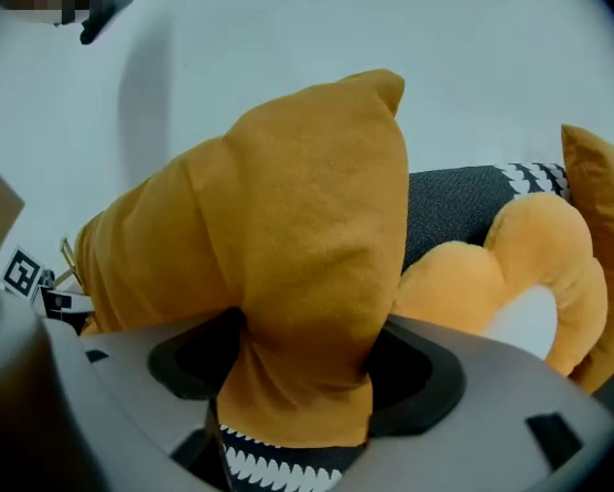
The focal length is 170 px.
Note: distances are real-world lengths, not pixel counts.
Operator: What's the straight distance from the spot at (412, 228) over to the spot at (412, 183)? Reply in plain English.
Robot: Estimated: 6 centimetres.
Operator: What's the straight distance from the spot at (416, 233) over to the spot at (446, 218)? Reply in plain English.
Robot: Estimated: 4 centimetres.
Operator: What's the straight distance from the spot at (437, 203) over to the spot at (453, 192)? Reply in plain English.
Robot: Estimated: 3 centimetres.
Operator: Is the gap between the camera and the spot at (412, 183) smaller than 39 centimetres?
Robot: Yes
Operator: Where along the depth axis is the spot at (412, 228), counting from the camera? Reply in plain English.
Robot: Depth: 17 centimetres.
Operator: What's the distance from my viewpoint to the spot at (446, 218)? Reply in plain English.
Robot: Approximately 16 centimetres.
